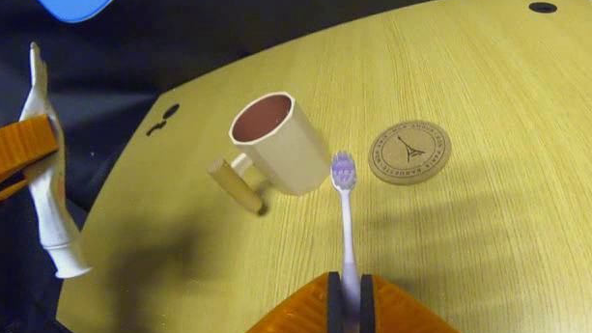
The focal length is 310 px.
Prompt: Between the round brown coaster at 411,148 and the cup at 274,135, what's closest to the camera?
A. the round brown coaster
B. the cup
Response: B

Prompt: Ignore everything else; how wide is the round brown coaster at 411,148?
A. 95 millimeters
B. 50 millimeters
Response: A

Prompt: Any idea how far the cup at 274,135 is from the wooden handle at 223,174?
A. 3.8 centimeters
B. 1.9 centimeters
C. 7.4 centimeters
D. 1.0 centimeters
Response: C

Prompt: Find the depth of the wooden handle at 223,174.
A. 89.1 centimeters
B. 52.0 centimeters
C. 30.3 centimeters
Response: C

